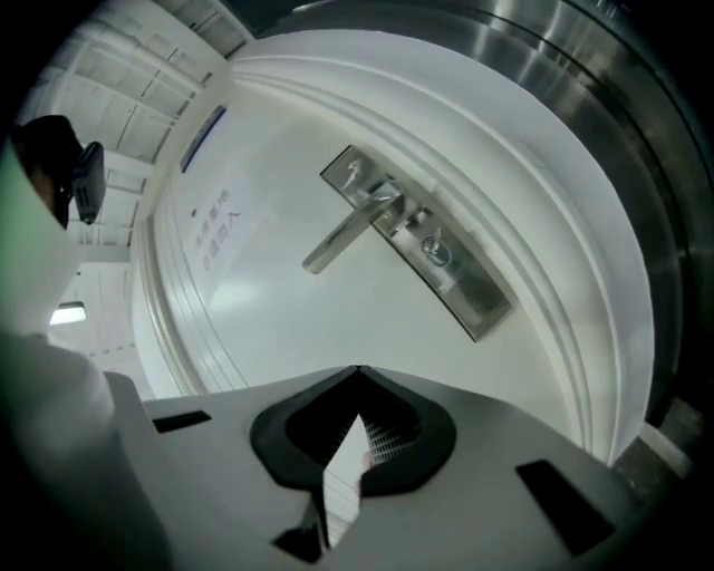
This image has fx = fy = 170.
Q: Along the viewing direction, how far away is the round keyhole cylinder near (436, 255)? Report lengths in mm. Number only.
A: 198
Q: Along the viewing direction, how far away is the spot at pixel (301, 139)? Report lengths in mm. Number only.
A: 242
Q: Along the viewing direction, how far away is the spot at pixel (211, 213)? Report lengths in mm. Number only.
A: 315
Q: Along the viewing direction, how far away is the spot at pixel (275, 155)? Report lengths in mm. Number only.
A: 259
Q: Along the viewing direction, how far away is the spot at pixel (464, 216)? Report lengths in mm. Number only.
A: 172
